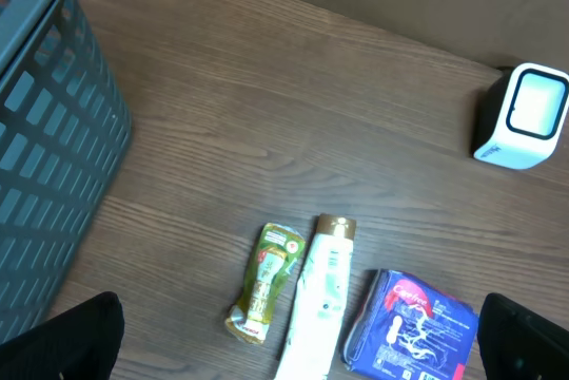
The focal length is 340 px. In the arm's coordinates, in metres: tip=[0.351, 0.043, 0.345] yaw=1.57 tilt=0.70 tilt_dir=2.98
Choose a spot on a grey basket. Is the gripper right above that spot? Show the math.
Grey basket: pixel (20, 158)
Going straight down, the gripper lands at: (257, 283)
Error right in the picture: about -0.175 m
Error up in the picture: about 0.088 m
Picture right, in the arm's axes = (cos(yaw), sin(yaw)) = (cos(1.57), sin(1.57)) = (0.001, 1.000)
Picture up, in the arm's axes = (-sin(yaw), cos(yaw)) = (-1.000, 0.001)
Move = error right * picture right + error up * picture up = -0.175 * (0.001, 1.000) + 0.088 * (-1.000, 0.001) = (-0.088, -0.175) m
Target = tip + move = (0.351, 0.043) + (-0.088, -0.175) = (0.263, -0.132) m
Length of the move = sqrt((-0.088)^2 + (-0.175)^2) = 0.196 m
Lined up (within 0.02 m)? 0.196 >= 0.02, so no
